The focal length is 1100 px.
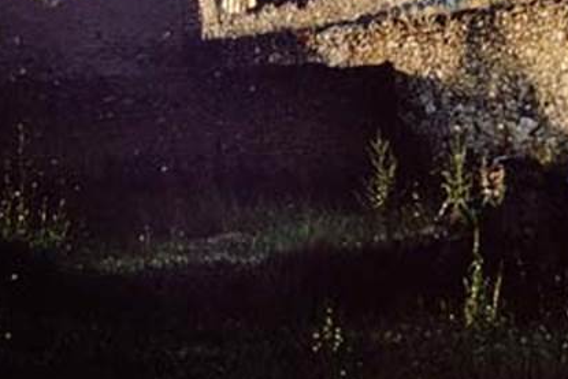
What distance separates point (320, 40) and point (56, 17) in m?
6.05

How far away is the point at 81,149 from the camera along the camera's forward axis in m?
12.4

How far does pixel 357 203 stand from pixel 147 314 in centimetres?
428

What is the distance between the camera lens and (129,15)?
2068cm

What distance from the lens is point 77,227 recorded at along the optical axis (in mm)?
11103

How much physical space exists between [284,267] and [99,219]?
3013 millimetres

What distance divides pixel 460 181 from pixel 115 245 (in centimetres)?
326

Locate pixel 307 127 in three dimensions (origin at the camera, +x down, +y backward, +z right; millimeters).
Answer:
(-742, -13224, 274)

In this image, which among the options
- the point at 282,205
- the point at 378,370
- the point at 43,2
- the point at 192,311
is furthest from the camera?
the point at 43,2

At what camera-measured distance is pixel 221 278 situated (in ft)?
29.4

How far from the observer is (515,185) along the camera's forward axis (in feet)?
33.4

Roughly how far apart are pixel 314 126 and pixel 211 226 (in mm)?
2512

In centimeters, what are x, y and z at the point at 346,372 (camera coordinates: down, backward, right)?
(107, -659, 36)

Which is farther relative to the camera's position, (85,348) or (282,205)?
(282,205)

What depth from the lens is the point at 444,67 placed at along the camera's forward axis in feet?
45.6

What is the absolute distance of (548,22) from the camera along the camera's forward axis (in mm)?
13030

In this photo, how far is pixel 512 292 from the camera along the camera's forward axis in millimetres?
9740

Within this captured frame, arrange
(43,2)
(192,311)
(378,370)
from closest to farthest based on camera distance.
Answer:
(378,370) < (192,311) < (43,2)

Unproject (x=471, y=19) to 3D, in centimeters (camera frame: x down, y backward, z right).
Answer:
(-212, -1378, 233)

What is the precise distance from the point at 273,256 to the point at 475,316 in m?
1.72

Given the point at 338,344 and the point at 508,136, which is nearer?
the point at 338,344

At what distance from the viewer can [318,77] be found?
44.4 feet
